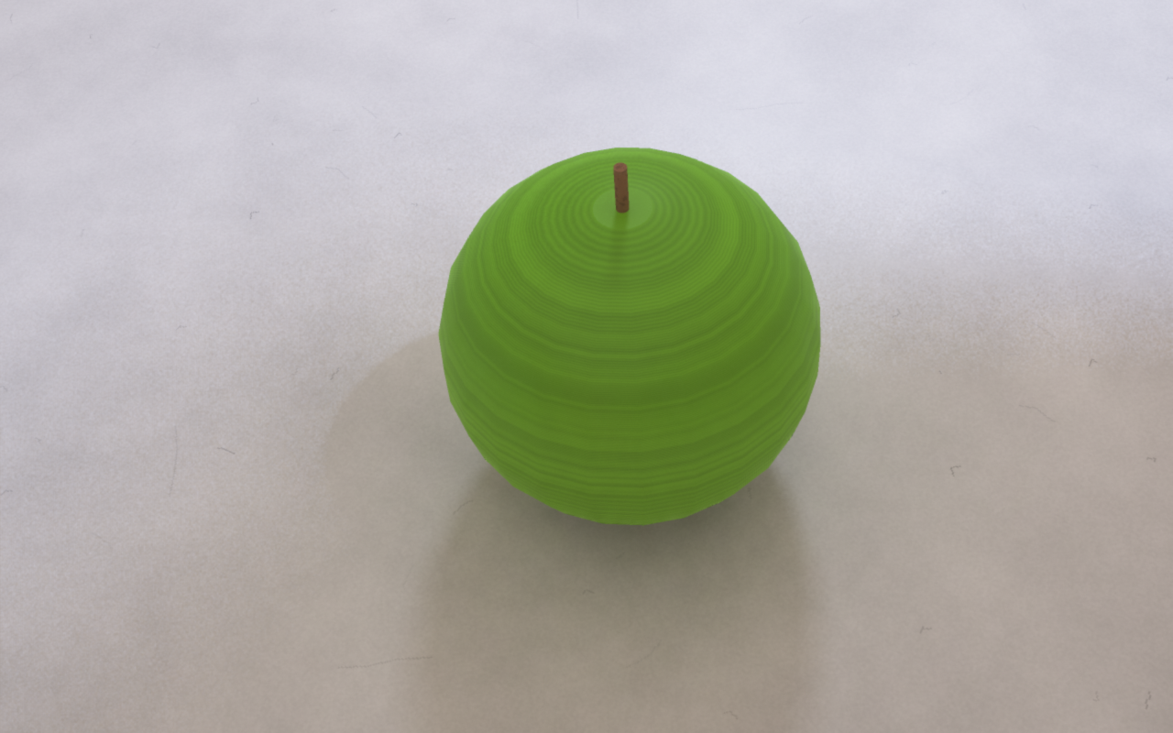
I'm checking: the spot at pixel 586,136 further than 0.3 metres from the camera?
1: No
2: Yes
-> 2
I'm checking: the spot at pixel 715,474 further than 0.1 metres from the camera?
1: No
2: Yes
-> 2
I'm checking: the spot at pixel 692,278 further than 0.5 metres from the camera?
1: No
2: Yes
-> 1
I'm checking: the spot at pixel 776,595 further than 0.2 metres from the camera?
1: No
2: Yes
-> 2
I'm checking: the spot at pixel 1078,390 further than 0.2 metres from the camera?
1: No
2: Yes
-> 2
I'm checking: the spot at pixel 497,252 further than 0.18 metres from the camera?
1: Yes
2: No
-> 1
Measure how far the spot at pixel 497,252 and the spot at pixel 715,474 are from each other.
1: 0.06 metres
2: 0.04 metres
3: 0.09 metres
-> 1
